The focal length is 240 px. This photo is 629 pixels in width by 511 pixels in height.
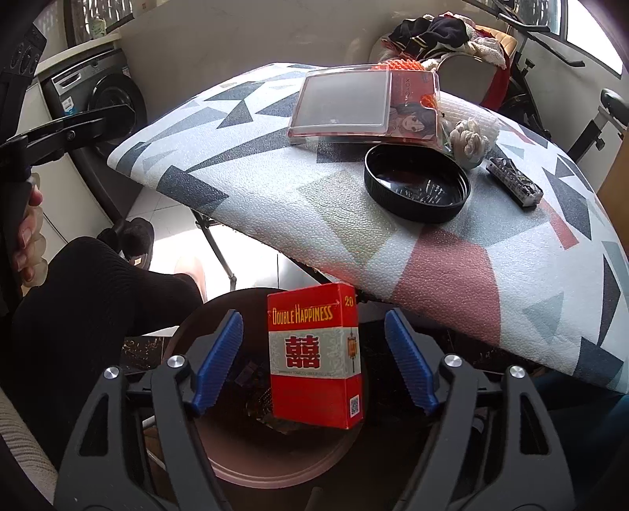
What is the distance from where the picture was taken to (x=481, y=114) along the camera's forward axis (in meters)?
0.217

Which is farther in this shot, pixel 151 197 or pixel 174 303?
pixel 151 197

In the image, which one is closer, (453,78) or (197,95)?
(197,95)

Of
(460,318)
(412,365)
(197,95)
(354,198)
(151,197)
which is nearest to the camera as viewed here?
(412,365)

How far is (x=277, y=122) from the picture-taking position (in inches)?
11.30

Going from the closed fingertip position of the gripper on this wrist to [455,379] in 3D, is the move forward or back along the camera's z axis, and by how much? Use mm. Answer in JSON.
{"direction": "back", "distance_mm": 69}

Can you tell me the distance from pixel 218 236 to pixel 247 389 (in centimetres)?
59.4

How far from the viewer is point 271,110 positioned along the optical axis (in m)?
0.319

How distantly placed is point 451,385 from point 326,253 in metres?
0.117

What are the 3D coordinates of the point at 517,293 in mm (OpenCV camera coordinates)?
(146, 30, 127)

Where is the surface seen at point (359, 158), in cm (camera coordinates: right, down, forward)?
(4.4, -9.2, 22.3)

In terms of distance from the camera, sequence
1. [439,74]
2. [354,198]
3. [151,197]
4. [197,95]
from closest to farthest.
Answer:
[354,198] → [197,95] → [439,74] → [151,197]

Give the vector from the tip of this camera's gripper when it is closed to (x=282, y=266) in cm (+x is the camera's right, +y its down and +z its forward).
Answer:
(-10.1, 0.9, 61.9)

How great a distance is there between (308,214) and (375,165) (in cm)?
7.8

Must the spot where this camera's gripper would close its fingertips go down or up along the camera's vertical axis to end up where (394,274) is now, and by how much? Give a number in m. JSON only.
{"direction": "up", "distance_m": 0.022}

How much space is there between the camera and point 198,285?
0.653m

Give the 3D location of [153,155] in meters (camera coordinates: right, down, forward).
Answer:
(-0.230, -0.138, 0.269)

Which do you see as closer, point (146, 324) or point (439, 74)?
point (146, 324)

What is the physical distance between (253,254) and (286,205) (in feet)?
2.042

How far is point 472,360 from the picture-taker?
52.2cm

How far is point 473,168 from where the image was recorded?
0.217 meters

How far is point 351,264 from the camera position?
6.22 inches

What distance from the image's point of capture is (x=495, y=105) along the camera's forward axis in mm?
668

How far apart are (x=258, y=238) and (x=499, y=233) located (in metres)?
0.201

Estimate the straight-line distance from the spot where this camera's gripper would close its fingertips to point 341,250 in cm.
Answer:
5.3

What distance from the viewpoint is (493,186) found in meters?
0.199

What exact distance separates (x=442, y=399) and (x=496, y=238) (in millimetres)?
160
